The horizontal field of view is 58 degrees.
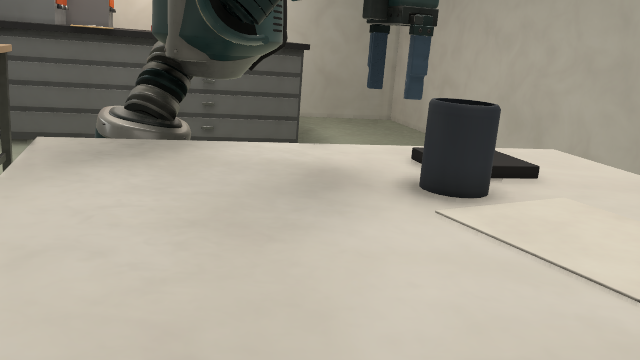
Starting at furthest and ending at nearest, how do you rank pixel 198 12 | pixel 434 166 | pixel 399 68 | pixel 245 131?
pixel 399 68 > pixel 245 131 > pixel 198 12 > pixel 434 166

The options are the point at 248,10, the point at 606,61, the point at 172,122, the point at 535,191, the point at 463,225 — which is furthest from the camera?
the point at 606,61

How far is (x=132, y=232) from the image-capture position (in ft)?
1.668

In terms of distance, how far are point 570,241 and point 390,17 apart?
32.4cm

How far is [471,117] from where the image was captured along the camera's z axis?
0.694 metres

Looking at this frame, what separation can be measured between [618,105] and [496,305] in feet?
13.361

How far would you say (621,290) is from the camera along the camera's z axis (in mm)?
458

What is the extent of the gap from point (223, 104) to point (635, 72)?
10.150ft

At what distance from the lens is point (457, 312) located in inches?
15.87

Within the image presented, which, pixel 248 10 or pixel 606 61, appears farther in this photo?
pixel 606 61

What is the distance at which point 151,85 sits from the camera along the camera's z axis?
114.7cm

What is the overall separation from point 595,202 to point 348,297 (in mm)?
481

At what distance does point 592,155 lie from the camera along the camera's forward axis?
4186mm

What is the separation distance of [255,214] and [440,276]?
0.208m

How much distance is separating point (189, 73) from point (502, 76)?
15.035 feet

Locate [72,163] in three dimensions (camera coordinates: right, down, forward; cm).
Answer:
(-31.6, -2.1, 73.6)

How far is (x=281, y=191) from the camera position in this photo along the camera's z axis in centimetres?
68.2

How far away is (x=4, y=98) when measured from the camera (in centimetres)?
310.2

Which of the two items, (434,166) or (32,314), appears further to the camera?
(434,166)

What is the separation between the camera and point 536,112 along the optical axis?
4.785 metres

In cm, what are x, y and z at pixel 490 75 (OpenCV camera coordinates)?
(160.4, -98.3, 542.2)

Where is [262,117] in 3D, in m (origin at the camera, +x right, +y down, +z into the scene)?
(-0.499, -0.542, 5.002)

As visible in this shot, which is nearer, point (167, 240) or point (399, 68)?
point (167, 240)
